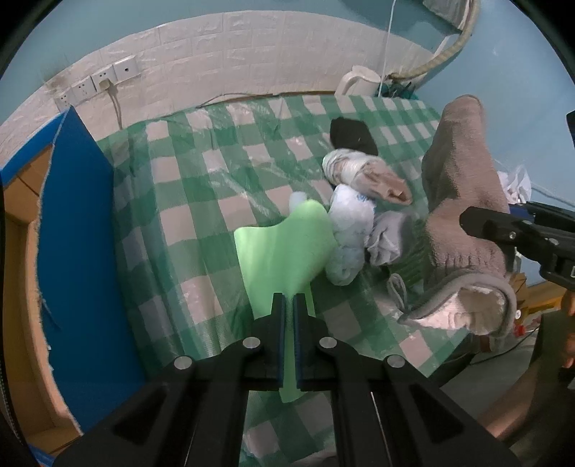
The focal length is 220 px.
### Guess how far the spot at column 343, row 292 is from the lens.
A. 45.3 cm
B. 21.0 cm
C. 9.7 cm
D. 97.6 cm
B

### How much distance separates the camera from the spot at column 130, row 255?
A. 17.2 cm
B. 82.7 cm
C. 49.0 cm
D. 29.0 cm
A

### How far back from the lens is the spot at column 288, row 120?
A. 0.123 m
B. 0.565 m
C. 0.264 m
C

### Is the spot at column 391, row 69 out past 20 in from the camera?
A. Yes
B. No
A

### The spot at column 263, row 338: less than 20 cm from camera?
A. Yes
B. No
A

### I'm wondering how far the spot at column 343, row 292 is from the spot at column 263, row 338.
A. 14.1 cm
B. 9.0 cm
A

